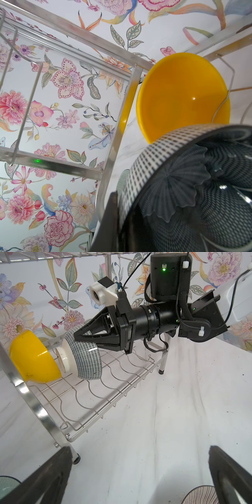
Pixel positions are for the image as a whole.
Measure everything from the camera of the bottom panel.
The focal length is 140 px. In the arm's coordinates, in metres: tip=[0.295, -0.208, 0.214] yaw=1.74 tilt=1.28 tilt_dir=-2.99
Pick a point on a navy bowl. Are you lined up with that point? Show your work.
Navy bowl: at (85, 356)
Where the gripper would land if lowered straight down: (130, 502)
Offset right in the picture ≈ -0.093 m
Offset up in the picture ≈ 0.174 m
Picture right, in the arm's axes = (cos(yaw), sin(yaw)) = (cos(1.74), sin(1.74)) = (-0.168, 0.986)
Picture up, in the arm's axes = (-sin(yaw), cos(yaw)) = (-0.986, -0.168)
Move = offset right × picture right + offset up × picture up = -0.093 × (-0.168, 0.986) + 0.174 × (-0.986, -0.168) = (-0.156, -0.121) m
Goal = tip + move = (0.295, -0.208) + (-0.156, -0.121) = (0.139, -0.329) m
Distance to move = √((-0.156)² + (-0.121)²) = 0.197 m
Lined up (within 0.02 m)? 0.197 ≥ 0.02, so no
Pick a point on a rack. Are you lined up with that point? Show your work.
Rack: at (93, 402)
Where the gripper would land if lowered straight down: (130, 502)
Offset right in the picture ≈ -0.101 m
Offset up in the picture ≈ 0.183 m
Picture right, in the arm's axes = (cos(yaw), sin(yaw)) = (cos(1.74), sin(1.74)) = (-0.168, 0.986)
Picture up, in the arm's axes = (-sin(yaw), cos(yaw)) = (-0.986, -0.168)
Move = offset right × picture right + offset up × picture up = -0.101 × (-0.168, 0.986) + 0.183 × (-0.986, -0.168) = (-0.163, -0.130) m
Goal = tip + move = (0.295, -0.208) + (-0.163, -0.130) = (0.132, -0.338) m
Distance to move = √((-0.163)² + (-0.130)²) = 0.208 m
Lined up (within 0.02 m)? 0.208 ≥ 0.02, so no
